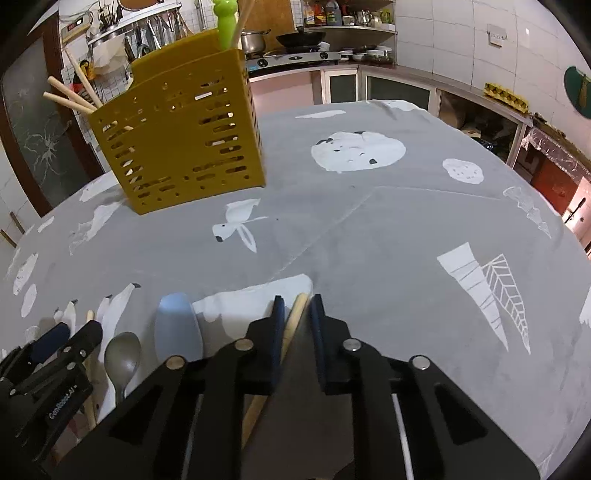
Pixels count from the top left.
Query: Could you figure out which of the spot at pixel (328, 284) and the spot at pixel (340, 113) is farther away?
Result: The farther one is the spot at pixel (340, 113).
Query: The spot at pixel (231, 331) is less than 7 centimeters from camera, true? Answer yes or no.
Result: No.
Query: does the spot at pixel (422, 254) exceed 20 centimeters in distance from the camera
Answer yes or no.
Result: No.
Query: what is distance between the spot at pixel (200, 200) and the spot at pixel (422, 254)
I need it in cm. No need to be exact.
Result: About 20 centimeters apart.
